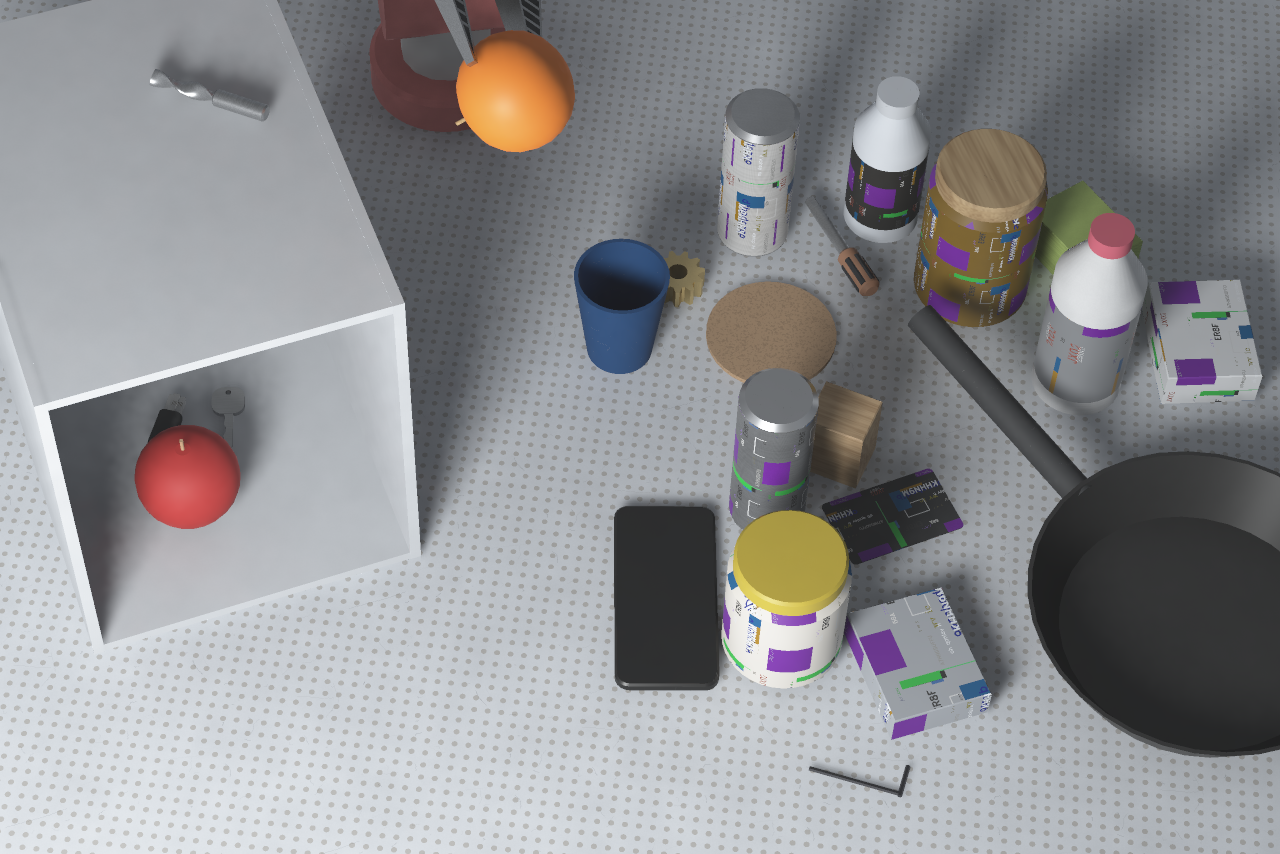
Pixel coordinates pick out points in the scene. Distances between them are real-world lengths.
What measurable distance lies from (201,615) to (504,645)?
205 mm

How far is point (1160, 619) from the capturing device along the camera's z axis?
6.505ft

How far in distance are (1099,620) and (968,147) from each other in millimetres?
346

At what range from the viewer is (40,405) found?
1.72 meters

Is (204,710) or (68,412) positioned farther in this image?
(68,412)

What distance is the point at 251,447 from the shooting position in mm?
2042

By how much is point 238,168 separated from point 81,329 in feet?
0.51

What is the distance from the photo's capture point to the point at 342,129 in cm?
222.5

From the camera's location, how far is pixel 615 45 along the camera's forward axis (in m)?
2.28

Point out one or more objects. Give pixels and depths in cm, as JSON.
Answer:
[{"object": "block", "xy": [844, 434], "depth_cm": 200.0}, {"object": "can", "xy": [757, 171], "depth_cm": 207.9}]

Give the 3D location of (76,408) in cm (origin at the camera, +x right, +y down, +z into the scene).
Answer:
(-39.8, -1.3, 205.8)

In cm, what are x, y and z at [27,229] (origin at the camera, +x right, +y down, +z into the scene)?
(-37.8, -12.2, 179.9)

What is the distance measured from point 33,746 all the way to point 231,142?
1.371ft

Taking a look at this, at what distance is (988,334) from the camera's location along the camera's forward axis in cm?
212.6

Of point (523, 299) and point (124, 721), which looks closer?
point (124, 721)

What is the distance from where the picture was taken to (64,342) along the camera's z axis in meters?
1.75

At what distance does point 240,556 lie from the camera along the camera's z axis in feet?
6.53
